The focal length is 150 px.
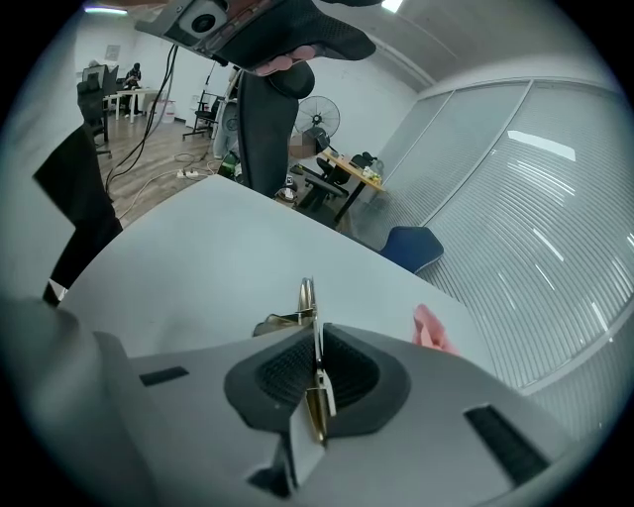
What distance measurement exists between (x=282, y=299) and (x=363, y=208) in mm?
2318

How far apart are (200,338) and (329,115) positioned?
3.163m

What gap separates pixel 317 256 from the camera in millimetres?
238

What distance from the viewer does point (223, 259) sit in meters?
0.155

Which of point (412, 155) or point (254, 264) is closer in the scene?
point (254, 264)

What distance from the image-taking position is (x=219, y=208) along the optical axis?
0.199 m

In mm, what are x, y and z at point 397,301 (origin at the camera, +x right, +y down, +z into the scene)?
(150, 96, 264)

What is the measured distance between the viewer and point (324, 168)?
2268mm

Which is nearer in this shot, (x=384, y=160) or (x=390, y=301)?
(x=390, y=301)

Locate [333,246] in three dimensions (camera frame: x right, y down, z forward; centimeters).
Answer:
(2.5, -1.1, 28.1)

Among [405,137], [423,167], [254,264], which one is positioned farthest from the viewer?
[405,137]

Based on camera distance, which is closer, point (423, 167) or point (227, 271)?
point (227, 271)

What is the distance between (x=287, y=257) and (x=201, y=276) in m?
0.109

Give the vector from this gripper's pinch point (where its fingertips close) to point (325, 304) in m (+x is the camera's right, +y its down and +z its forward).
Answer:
(0.014, 0.014, 0.078)

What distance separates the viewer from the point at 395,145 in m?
1.968

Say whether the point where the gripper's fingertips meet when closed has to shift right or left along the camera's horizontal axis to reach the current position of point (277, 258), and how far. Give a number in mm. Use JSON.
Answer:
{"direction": "left", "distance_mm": 49}

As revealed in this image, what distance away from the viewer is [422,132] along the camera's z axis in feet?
4.473

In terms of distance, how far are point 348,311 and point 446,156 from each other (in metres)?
1.567

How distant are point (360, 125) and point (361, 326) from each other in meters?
3.312

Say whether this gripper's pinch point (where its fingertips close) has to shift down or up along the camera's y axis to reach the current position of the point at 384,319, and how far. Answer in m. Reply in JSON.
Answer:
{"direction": "down", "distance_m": 0.054}

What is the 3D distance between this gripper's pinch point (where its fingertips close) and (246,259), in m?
0.112

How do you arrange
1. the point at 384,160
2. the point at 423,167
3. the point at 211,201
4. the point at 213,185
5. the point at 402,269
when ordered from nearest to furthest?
the point at 211,201 → the point at 213,185 → the point at 402,269 → the point at 423,167 → the point at 384,160

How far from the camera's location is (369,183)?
1.362m

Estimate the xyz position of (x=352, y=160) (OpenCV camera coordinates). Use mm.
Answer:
(616, -1738, 2584)

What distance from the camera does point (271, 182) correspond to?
2.053 ft

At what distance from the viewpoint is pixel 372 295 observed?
0.242 meters

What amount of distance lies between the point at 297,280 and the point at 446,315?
1.453 feet
